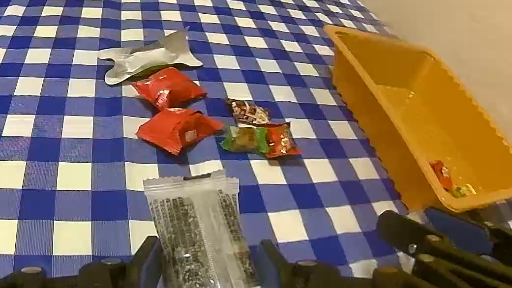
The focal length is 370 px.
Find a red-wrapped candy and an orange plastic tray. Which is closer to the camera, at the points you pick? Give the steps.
Red-wrapped candy: pixel (172, 129), depth ≈ 30.1 cm
Orange plastic tray: pixel (415, 113), depth ≈ 44.7 cm
Comparison: 30.1 < 44.7
Closer: red-wrapped candy
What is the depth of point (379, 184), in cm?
33.8
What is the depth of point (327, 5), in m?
0.64
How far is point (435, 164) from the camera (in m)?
0.35
